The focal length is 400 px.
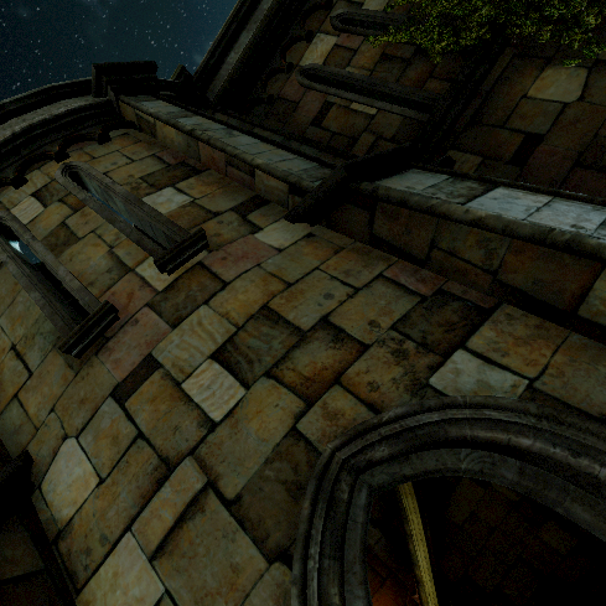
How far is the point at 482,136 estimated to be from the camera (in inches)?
187

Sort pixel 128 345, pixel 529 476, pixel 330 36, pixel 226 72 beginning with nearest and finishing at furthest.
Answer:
pixel 529 476 → pixel 128 345 → pixel 330 36 → pixel 226 72

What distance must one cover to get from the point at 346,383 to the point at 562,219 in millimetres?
1726

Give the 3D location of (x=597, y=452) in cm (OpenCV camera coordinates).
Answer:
(145, 74, 192)

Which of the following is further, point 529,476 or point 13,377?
point 13,377

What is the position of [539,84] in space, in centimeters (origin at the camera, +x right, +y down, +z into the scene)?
(263, -240, 461)

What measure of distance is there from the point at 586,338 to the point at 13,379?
14.5ft

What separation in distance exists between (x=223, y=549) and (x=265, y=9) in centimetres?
806

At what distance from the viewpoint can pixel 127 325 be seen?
3.23 metres

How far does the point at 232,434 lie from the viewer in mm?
2417

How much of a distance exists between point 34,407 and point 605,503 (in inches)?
155

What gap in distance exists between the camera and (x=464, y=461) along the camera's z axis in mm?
2186

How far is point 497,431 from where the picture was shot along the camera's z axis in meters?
2.05

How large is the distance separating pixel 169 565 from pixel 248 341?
56.6 inches

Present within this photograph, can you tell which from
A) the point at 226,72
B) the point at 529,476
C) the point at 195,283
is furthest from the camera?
the point at 226,72

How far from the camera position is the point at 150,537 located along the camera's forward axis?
227 cm

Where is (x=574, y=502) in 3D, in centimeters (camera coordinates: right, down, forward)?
(140, 103, 200)

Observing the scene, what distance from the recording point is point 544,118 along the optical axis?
4.46 m

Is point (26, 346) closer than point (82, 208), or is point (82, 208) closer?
point (26, 346)

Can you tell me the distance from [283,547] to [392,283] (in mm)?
1963

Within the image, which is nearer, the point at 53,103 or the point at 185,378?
the point at 185,378

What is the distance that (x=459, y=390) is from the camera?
2.30 metres

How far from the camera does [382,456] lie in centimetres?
209
